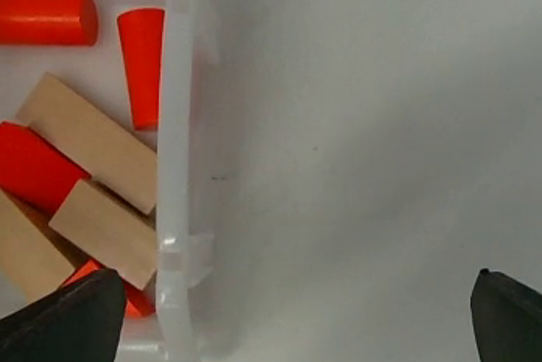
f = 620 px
The tan rectangular block at (x=55, y=111) sits toward which compass direction, west or east, if this photo was taken with the camera level and looking south?
A) west B) east
Answer: B
Which vertical rule-of-thirds line is the red-orange cylinder at (x=3, y=17) farther from: right or left?
A) right B) left
Answer: A
If the gripper ignored the item closer to the image's top edge, which of the tan rectangular block at (x=55, y=111) or the red-orange cylinder at (x=3, y=17) would it pick?
A) the red-orange cylinder B) the tan rectangular block
Answer: B
If the items were listed from top to bottom as they appear in the image, would the tan rectangular block at (x=55, y=111) come after the red-orange cylinder at (x=3, y=17)?
A) yes B) no
Answer: A
